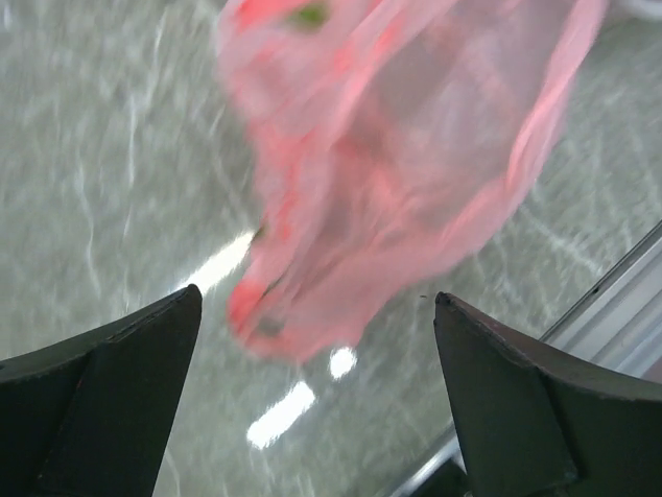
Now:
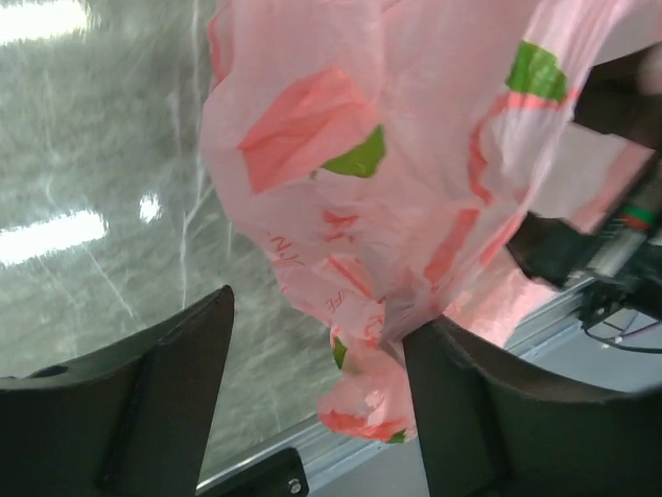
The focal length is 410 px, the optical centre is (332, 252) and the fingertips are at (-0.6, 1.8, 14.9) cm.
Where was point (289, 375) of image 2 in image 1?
[405, 382]
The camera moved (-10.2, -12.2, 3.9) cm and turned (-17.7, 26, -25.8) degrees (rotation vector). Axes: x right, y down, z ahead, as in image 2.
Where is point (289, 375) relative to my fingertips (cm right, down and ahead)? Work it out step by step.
In image 1: (405, 382)
Lens distortion: small
Without the rotation = (405, 382) rotated by (17.7, -26, 25.8) degrees = (185, 232)
Shift in y = 232 − 375 = -143 px
Pixels from centre = 232 − 252 = -20 px
Depth = (focal length × move down − pixels from centre × move ahead) ÷ shift = (410 × (-12.2) − (-20) × 3.9) ÷ (-143) = (-5002 − (-78)) ÷ (-143) = -4924 ÷ (-143) = 34.4 cm
Right of the camera = (x − centre x) × depth ÷ focal length = (289 − 332) × 34.4 ÷ 410 = -3.6 cm
Down from the camera = (y − centre y) × depth ÷ focal length = (375 − 252) × 34.4 ÷ 410 = 10.3 cm
From the fingertips = (right, down, depth) − fingertips = (-3.6, 10.3, 34.4) − (-0.6, 1.8, 14.9) = (-3.0, 8.5, 19.5) cm
Is that point where the fingertips would close? no
